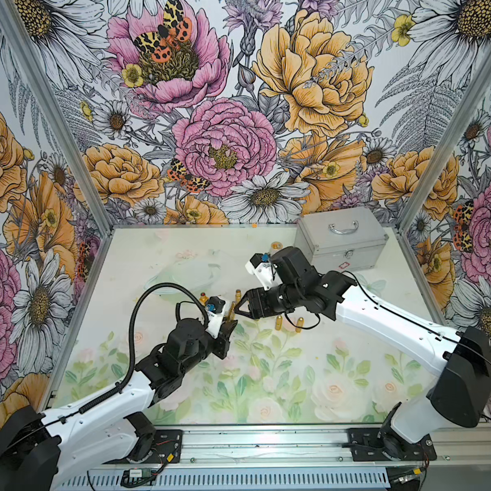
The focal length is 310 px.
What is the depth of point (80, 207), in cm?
109.4
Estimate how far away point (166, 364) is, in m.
0.648
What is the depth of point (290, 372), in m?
0.874
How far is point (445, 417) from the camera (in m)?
0.484
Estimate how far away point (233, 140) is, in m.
0.995
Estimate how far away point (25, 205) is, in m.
0.810
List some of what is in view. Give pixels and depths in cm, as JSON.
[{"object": "silver metal case", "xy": [357, 236], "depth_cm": 100.4}, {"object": "aluminium base rail", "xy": [268, 459], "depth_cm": 76.8}]
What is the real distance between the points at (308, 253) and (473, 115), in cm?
61.4
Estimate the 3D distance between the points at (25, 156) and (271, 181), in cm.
73.4
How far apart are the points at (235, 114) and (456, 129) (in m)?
0.676
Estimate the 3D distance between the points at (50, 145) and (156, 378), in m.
0.760
